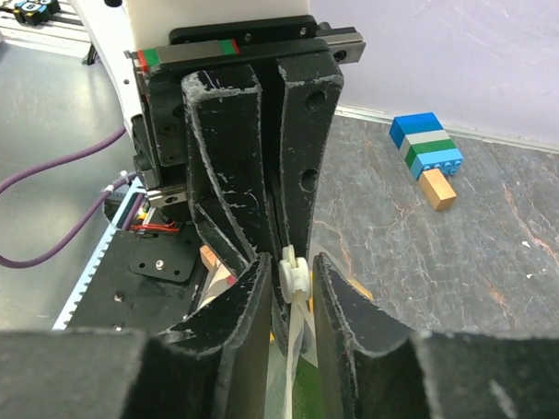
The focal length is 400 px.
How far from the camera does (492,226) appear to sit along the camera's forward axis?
1.660ft

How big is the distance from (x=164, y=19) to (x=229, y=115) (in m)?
0.033

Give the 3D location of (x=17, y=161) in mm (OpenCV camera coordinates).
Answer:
(-341, -62, 532)

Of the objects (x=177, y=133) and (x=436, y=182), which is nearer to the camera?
(x=177, y=133)

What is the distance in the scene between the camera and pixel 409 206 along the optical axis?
0.518 m

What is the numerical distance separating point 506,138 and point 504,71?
0.334ft

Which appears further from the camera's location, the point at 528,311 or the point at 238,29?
the point at 528,311

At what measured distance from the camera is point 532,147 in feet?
1.956

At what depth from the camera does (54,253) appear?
1.395 ft

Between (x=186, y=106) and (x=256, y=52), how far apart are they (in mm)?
27

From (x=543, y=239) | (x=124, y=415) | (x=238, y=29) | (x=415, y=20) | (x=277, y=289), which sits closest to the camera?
(x=124, y=415)

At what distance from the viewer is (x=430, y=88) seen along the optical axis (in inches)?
25.40

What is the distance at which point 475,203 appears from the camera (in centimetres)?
52.7

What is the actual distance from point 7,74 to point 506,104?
0.795 metres

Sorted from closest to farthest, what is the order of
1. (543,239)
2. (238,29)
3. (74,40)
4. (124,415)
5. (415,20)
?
(124,415), (238,29), (543,239), (415,20), (74,40)

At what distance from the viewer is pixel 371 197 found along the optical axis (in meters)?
0.525

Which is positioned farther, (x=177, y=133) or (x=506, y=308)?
(x=506, y=308)

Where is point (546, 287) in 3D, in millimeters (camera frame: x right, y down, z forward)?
(318, 93, 455)

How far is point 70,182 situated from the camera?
1.689 ft

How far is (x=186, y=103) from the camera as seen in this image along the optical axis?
0.390 feet

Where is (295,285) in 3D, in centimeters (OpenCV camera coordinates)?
(0.6, 2.9, 15.2)

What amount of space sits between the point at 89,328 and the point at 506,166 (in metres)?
0.579

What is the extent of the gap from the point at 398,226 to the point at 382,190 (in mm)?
60
